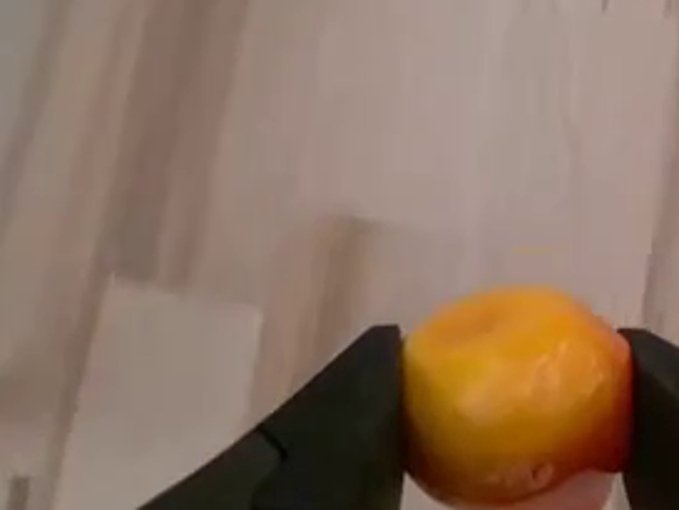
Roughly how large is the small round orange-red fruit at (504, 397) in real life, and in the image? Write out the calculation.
Physical size ≈ 2.8 cm
Endpoints: (418, 327), (611, 484)
Size in the image = √((611 − 418)² + (484 − 327)²) = 249 px
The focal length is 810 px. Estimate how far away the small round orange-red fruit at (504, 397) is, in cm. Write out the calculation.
Distance from the camera = focal length × physical size / size in the image = 810 × 2.8 / 249 = 9.1 cm
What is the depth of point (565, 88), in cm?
20.6
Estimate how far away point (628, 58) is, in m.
0.207
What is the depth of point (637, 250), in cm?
20.0
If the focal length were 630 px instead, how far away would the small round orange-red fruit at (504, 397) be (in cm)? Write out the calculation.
Distance from the camera = focal length × physical size / size in the image = 630 × 2.8 / 249 = 7.1 cm
